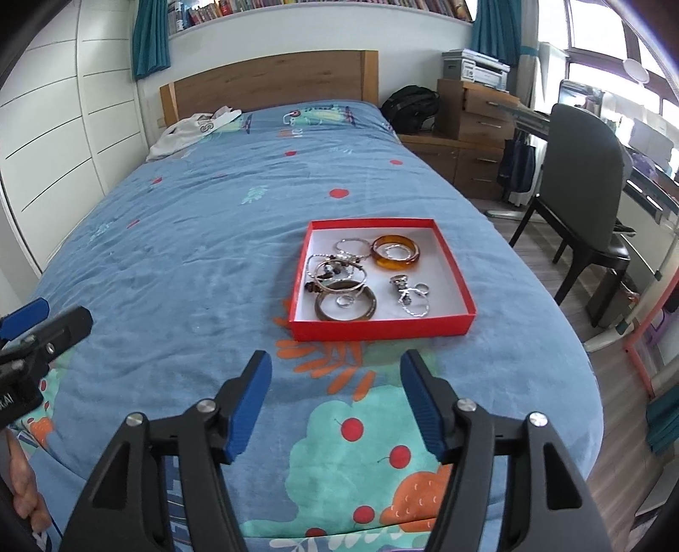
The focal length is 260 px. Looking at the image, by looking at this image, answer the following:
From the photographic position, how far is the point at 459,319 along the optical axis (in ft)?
0.833

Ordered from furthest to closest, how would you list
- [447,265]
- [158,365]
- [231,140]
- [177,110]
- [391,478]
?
[177,110] > [231,140] > [447,265] > [158,365] > [391,478]

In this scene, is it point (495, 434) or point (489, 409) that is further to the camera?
point (489, 409)

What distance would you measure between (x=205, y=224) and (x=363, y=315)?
380 millimetres

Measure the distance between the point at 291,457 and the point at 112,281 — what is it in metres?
0.465

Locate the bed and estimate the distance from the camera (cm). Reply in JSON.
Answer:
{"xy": [191, 254], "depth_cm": 40.5}

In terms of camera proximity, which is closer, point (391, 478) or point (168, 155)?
point (391, 478)

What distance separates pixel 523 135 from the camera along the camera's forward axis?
1.184m

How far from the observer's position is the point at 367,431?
20.9 cm

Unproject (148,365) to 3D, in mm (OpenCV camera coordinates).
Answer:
(-236, 101, 256)

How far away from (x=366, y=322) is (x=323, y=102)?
147.3 centimetres

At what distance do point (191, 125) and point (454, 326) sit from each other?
1.618 metres

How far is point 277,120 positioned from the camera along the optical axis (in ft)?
3.817

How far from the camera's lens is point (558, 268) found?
106.9 centimetres

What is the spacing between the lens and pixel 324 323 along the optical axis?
262mm

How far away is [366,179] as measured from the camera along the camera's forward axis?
613 millimetres

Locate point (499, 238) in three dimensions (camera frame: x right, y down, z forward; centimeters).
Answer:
(32.5, -9.4, 43.9)

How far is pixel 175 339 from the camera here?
11.11 inches
